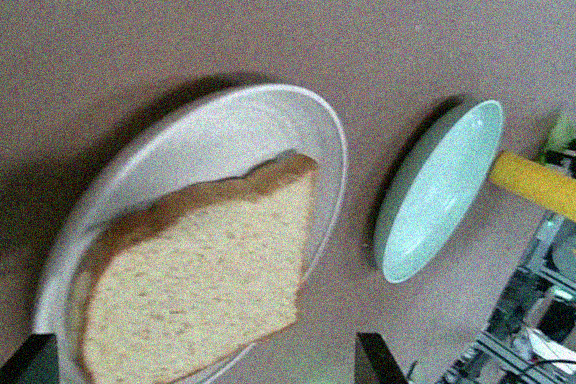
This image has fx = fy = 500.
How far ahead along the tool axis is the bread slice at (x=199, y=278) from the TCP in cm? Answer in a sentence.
It's 9.6 centimetres.

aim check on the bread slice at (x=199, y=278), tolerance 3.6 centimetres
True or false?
True.

